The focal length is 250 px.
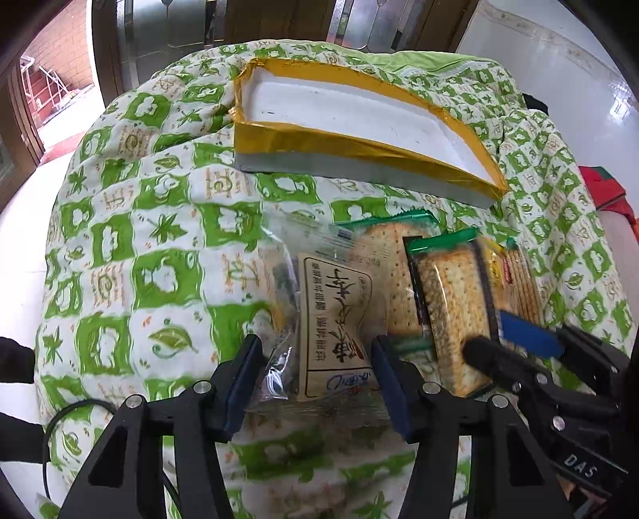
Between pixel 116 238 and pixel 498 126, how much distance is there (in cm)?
55.5

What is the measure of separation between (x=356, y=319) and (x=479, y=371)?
7.8 cm

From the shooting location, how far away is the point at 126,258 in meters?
0.12

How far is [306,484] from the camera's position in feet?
0.29

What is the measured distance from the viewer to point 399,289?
0.14 meters

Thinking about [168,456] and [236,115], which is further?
[236,115]

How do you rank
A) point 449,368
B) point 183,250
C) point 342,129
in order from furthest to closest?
point 342,129
point 183,250
point 449,368

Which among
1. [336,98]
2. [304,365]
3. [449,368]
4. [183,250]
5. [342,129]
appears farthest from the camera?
[336,98]

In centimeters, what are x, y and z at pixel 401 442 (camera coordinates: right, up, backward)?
(4.8, -9.4, -10.7)

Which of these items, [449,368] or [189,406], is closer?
[189,406]

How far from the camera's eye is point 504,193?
210 mm

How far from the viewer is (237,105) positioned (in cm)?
13.8

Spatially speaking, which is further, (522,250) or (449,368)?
(522,250)

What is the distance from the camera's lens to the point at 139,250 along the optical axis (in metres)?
0.13

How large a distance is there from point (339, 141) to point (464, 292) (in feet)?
0.40

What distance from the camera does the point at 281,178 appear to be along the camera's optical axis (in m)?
0.18

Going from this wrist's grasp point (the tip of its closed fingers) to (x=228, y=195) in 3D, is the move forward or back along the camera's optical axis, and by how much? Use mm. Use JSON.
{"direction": "forward", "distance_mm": 23}

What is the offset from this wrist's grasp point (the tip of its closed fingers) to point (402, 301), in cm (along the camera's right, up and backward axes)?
(5.2, 1.9, -0.8)

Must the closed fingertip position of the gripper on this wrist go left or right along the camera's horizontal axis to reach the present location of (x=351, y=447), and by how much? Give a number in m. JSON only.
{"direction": "right", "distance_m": 0.019}

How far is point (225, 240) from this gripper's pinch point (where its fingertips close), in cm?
8.1

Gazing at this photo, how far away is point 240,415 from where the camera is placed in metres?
0.07

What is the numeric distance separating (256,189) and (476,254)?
153 millimetres

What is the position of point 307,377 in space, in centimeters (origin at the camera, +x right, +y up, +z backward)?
(-0.3, -3.7, -8.3)

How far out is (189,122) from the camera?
171mm

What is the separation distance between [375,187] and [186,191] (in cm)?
14.6

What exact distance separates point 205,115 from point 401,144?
21.6 cm

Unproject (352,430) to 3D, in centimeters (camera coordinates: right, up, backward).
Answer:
(1.9, -8.1, -10.8)
